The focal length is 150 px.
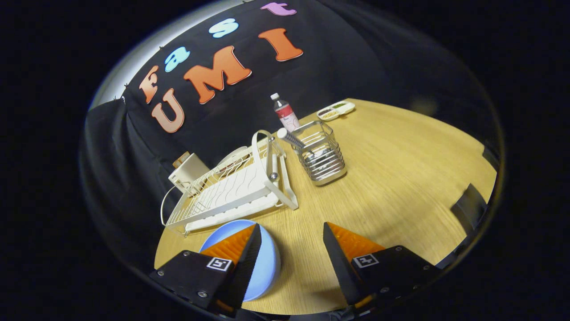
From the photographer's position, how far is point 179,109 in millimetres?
651

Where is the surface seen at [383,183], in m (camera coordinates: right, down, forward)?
(0.156, 0.032, 0.204)

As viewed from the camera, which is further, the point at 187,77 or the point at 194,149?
the point at 194,149

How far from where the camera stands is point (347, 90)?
668 millimetres

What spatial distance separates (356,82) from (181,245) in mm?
1182

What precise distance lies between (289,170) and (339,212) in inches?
8.36

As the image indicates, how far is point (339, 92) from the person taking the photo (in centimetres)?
68.2

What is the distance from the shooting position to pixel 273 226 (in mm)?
251

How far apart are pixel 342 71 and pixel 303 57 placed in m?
0.230

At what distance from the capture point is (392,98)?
2.113ft

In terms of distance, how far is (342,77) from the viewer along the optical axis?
62.4 cm

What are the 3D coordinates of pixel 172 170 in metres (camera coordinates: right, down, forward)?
(-0.889, 0.032, 0.849)

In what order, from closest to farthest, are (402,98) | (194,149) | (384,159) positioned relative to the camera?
(384,159) < (402,98) < (194,149)

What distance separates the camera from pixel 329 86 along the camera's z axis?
2.165ft

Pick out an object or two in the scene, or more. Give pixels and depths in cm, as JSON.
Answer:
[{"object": "dish rack", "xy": [231, 189], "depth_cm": 41.6}, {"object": "lone wooden table", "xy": [401, 169], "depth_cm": 20.3}]

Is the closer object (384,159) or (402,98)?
(384,159)

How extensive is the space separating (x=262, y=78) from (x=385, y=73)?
0.725 m

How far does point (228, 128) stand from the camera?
0.769 metres
